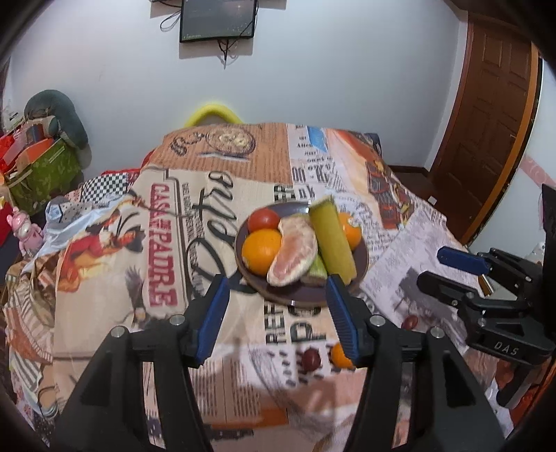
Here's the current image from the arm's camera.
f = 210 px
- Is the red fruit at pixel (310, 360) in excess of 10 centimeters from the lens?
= Yes.
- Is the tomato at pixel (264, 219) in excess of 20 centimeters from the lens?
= Yes.
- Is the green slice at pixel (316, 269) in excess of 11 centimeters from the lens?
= Yes.
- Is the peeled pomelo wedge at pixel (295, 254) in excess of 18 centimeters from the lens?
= Yes.
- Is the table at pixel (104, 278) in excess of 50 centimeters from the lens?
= No.
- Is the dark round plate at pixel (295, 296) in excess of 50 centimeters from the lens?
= No.
